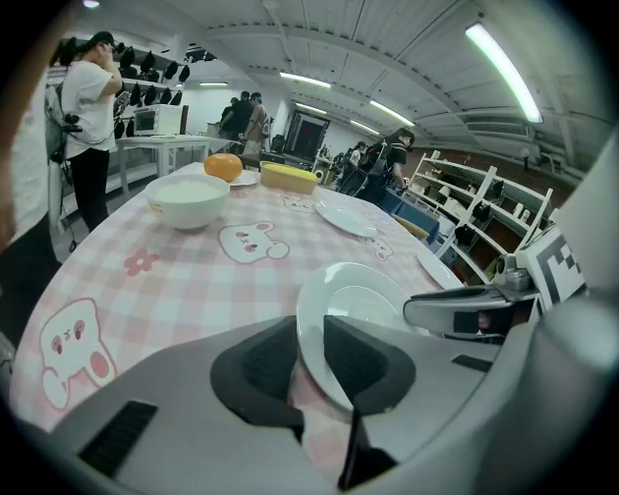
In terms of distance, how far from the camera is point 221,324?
3.78 inches

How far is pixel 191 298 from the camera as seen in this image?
0.10 metres

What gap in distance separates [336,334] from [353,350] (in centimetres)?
1.7

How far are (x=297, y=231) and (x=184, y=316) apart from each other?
0.18m

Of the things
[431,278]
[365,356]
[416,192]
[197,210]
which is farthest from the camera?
[416,192]

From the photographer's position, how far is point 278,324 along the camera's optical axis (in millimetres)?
93

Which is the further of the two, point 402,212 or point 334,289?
point 402,212

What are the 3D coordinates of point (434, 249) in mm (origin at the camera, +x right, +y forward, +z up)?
(2247, 2206, -54)

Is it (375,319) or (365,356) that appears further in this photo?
(375,319)

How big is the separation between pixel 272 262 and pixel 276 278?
0.02m

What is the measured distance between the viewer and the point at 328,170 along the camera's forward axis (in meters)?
4.41

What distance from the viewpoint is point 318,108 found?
4.33 metres

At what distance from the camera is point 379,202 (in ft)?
5.56

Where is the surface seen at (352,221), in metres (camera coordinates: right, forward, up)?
(0.105, 0.355, 0.064)

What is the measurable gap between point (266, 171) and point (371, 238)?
29.7cm

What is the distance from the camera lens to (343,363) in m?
0.08

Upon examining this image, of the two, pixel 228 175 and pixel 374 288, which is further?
pixel 228 175

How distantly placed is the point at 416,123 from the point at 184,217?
5.62m

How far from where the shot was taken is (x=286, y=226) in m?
0.23

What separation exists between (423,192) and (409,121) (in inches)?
75.19

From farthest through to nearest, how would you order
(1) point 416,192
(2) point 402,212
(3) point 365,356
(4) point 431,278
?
(1) point 416,192, (2) point 402,212, (4) point 431,278, (3) point 365,356

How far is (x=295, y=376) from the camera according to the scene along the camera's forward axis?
92 mm

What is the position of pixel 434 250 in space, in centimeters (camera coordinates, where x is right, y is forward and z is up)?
(224.3, 220.3, -7.2)
